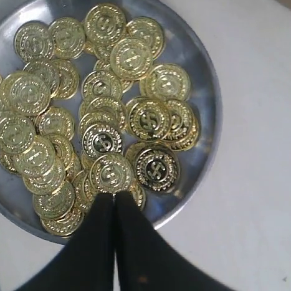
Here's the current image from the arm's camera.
Query: side-to-side offset of the coin near [108, 173] from fingertips
I need it in mm.
Result: Right: 2 millimeters.
Query: Is the coin near [108, 173] still farther away than 200 millimeters along the line the tool tip is pointing?
a) Yes
b) No
Result: b
